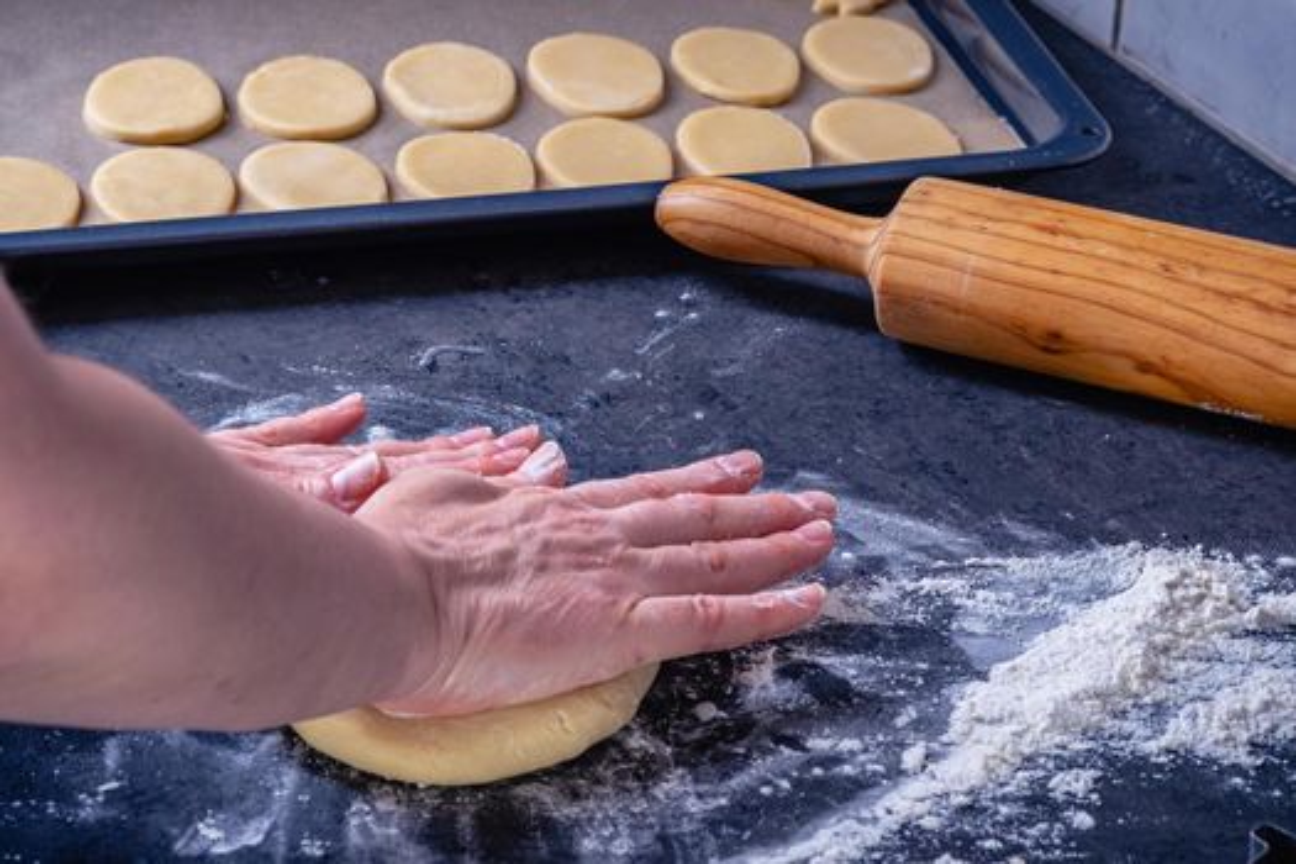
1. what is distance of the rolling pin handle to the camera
1.31 meters
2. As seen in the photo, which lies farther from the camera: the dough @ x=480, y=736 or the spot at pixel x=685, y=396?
the spot at pixel x=685, y=396
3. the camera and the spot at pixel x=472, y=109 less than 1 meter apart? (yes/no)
no
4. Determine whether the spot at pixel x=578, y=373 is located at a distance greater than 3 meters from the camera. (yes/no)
no
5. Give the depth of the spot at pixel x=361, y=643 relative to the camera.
0.93 meters
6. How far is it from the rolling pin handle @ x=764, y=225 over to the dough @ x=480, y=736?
0.37 meters
